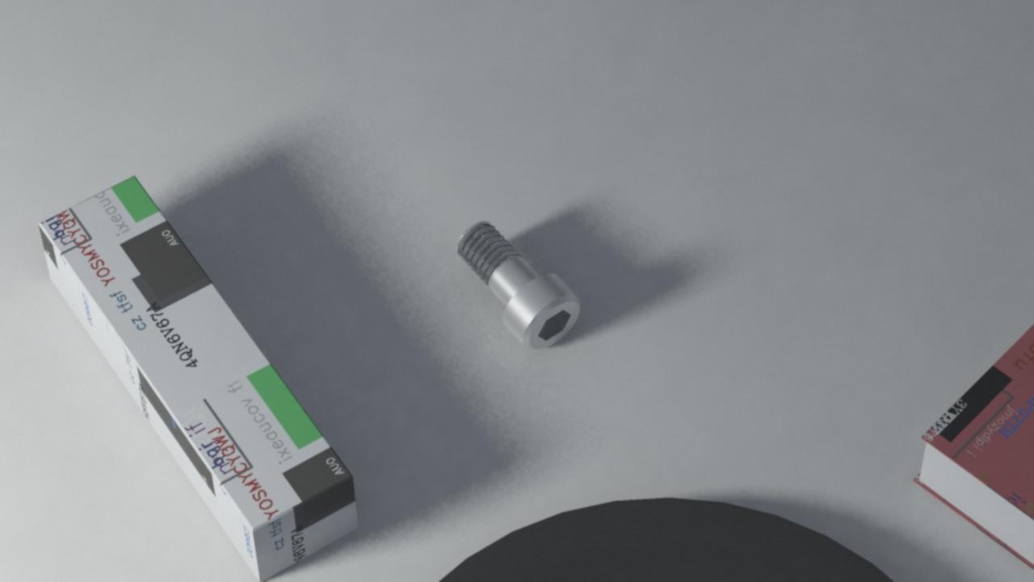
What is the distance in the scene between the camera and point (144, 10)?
143.0 centimetres

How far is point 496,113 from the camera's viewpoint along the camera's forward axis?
54.92 inches

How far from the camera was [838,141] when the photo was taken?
138.5 centimetres

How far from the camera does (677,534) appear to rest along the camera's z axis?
1255 millimetres

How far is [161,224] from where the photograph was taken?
1.31 meters

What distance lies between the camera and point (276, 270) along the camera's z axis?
1.35 metres

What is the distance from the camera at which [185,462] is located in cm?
127.6

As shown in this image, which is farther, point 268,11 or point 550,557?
point 268,11

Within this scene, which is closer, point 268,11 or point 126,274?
point 126,274

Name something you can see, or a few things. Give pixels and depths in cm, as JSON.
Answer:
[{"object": "box", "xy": [199, 378], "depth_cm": 126.4}]

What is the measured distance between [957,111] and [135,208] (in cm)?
37.2

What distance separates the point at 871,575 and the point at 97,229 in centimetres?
35.5

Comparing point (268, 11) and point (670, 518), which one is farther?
point (268, 11)

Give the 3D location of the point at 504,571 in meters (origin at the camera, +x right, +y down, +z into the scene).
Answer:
(-0.005, 0.113, 1.245)

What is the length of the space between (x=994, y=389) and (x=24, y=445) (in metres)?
0.40

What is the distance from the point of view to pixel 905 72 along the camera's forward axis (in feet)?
4.62

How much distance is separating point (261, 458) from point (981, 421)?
0.29 meters

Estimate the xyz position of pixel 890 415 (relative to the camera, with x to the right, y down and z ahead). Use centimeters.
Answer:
(15.7, 5.3, 130.2)
